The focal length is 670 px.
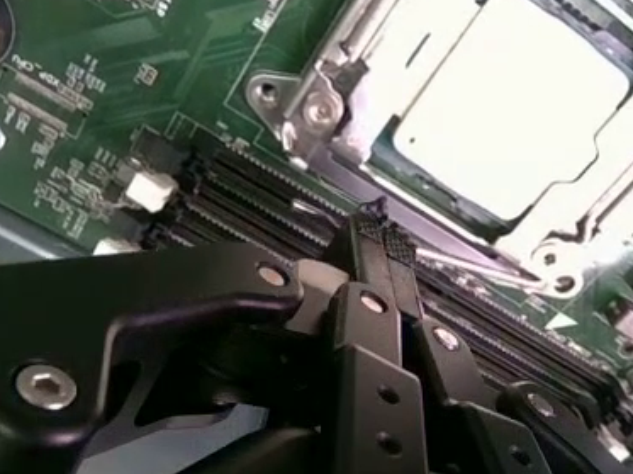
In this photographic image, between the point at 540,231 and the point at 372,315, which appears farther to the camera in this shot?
the point at 540,231

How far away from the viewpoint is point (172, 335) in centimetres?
9.4

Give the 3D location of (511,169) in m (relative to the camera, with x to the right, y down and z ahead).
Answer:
(0.046, -0.016, 0.160)

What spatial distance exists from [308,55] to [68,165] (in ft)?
0.216

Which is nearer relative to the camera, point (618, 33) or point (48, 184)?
point (618, 33)

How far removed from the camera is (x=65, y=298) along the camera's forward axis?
84mm

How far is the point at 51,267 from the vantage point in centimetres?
8.8

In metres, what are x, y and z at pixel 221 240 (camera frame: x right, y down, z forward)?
(-0.025, 0.001, 0.174)

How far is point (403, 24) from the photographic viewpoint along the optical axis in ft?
0.481

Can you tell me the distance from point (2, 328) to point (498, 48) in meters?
0.116

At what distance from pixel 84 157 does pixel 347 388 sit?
0.109 meters

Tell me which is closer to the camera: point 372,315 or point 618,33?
point 372,315

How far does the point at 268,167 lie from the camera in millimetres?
169

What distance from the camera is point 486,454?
8.9 cm

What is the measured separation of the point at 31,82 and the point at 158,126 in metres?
0.031

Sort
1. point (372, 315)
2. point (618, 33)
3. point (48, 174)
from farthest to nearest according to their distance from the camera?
1. point (48, 174)
2. point (618, 33)
3. point (372, 315)

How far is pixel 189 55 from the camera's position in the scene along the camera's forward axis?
0.157m

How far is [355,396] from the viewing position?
3.45 inches

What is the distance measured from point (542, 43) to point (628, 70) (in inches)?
0.85

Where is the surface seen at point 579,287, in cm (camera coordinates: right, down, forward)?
(7.1, 1.4, 18.1)

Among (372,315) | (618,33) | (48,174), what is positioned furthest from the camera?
(48,174)

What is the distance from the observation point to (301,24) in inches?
6.05

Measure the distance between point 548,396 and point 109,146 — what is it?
0.117m
